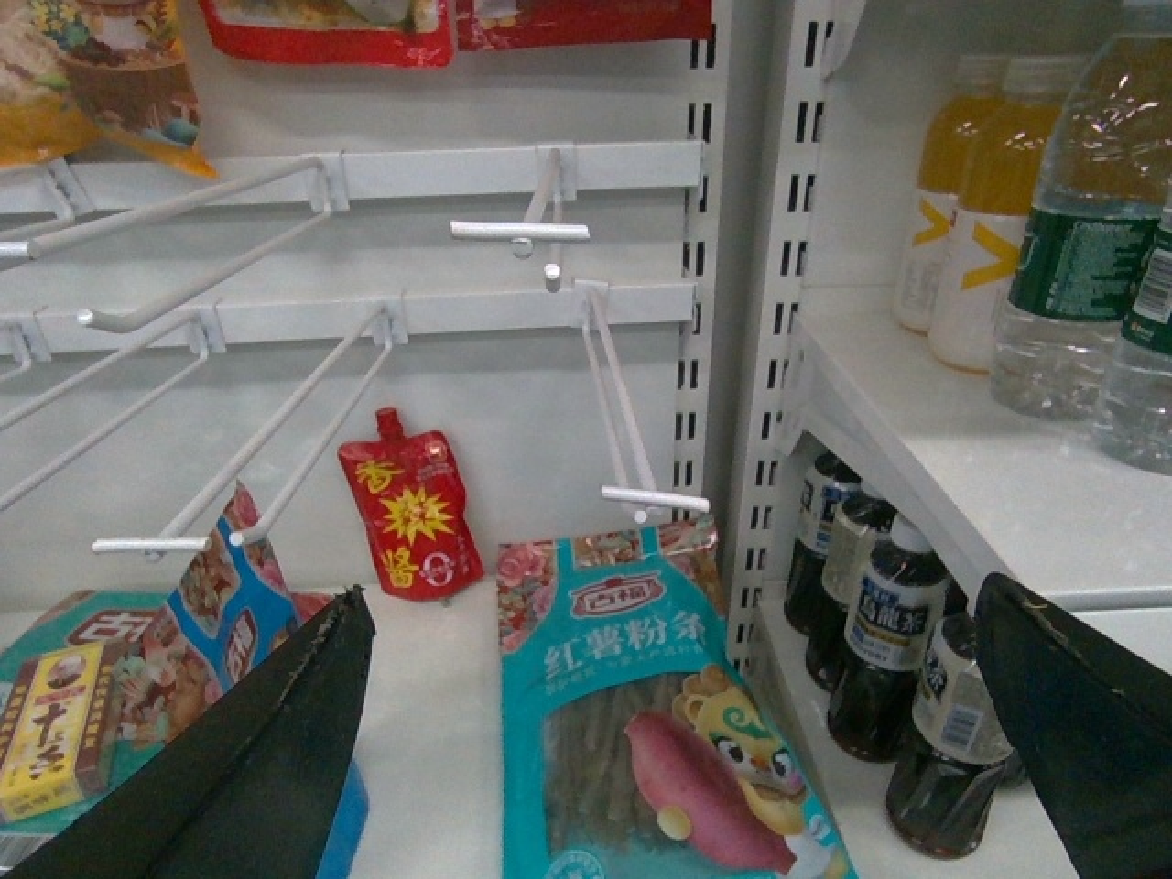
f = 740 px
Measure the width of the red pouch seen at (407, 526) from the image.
9.2 cm

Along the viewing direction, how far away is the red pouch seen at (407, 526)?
62.7 cm

